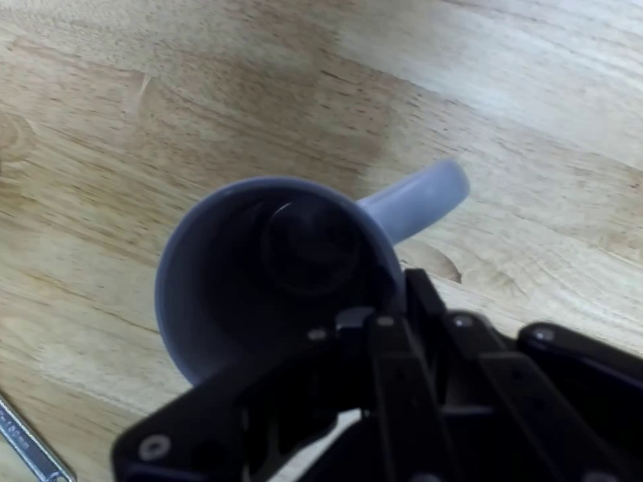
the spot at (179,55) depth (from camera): 30 centimetres
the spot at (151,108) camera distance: 30 centimetres
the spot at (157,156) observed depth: 30 centimetres
